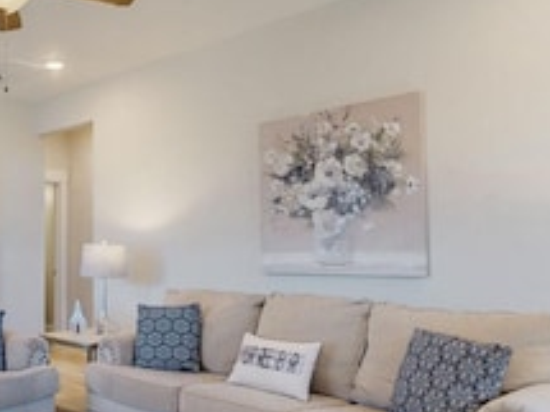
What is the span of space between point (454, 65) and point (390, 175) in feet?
2.01

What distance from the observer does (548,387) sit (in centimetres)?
298

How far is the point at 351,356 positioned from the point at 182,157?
6.32 ft

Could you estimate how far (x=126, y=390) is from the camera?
3458mm

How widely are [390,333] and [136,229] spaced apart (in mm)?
2215

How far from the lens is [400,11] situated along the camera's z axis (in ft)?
12.5

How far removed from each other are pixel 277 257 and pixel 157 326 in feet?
2.88

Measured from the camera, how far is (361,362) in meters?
3.43

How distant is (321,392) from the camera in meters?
3.48

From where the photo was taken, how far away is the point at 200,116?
4551 mm

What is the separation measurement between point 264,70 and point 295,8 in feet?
1.37

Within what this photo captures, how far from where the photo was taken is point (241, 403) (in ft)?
10.1

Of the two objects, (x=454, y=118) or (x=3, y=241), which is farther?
(x=3, y=241)

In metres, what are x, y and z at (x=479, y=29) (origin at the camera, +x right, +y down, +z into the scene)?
(0.90, -0.85, 3.63)

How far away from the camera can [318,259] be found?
3957 mm

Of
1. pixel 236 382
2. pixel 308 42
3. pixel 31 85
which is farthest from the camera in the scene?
pixel 31 85

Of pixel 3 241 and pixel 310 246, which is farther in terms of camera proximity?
pixel 3 241

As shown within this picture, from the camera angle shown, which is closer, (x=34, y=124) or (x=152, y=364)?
(x=152, y=364)

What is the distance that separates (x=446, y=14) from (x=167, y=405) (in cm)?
248

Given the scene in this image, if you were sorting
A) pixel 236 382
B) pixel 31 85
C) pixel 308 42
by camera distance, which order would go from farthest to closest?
1. pixel 31 85
2. pixel 308 42
3. pixel 236 382

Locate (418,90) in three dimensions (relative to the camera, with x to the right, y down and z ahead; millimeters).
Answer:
(664, -591, 3764)

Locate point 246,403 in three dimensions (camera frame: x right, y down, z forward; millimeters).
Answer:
(-155, 957, 3077)

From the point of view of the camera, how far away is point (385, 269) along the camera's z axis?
3778 mm
